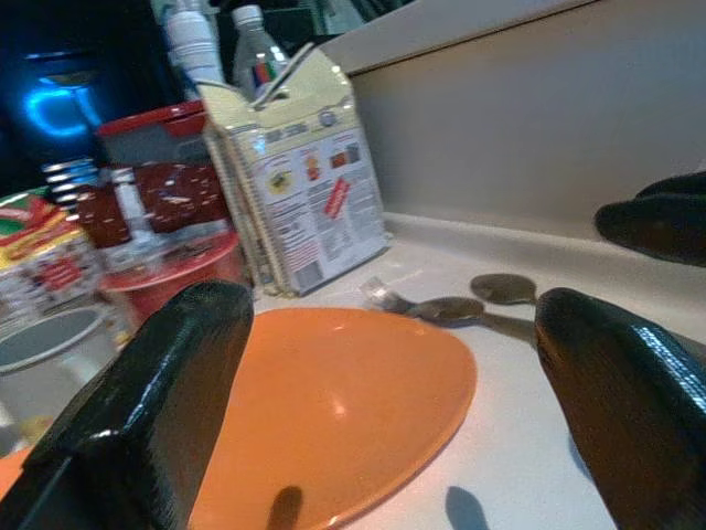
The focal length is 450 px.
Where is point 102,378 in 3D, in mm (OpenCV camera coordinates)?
(-37, 16, 64)

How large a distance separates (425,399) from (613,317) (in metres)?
0.197

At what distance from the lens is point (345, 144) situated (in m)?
0.453

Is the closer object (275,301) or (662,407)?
(662,407)

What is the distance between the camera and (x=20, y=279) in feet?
1.292

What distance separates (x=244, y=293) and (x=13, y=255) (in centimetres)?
42.2

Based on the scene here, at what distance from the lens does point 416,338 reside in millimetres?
319

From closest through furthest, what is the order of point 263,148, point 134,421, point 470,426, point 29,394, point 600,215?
1. point 134,421
2. point 600,215
3. point 470,426
4. point 29,394
5. point 263,148

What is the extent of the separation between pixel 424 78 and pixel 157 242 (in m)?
0.308

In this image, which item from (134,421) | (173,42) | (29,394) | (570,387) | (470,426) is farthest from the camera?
(173,42)

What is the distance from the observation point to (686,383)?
0.198 ft

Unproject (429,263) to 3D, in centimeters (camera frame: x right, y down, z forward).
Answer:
(7.5, 0.0, 45.9)

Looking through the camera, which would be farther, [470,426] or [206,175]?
[206,175]

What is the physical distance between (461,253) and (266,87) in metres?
0.269

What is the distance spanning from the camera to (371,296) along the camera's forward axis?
0.404m

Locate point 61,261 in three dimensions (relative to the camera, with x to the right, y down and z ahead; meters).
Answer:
(-0.273, -0.002, 0.412)

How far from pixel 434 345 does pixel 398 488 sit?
0.111 meters

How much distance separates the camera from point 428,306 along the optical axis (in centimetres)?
37.3

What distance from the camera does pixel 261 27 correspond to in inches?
19.42

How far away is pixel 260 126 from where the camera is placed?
1.352 feet

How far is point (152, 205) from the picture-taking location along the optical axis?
445 millimetres

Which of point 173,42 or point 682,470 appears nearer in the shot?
point 682,470
